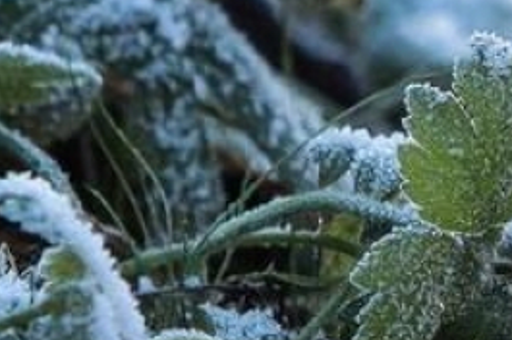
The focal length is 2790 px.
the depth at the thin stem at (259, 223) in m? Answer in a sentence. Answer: Looking through the camera, the thin stem at (259, 223) is about 0.42 m away.
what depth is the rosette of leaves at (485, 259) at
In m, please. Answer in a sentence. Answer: The rosette of leaves at (485, 259) has a depth from the camera of 0.39 m.
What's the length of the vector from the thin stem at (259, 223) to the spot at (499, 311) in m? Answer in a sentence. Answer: A straight line from the thin stem at (259, 223) to the spot at (499, 311) would be 0.05 m long.
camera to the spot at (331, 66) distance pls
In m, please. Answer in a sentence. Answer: The distance from the camera to the spot at (331, 66) is 0.57 m.
